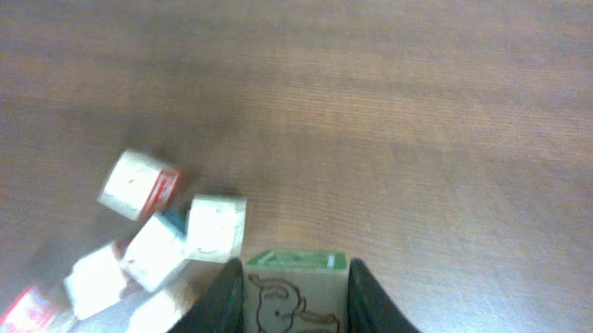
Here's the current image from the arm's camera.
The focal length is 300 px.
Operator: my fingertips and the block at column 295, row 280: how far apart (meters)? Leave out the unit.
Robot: 0.016
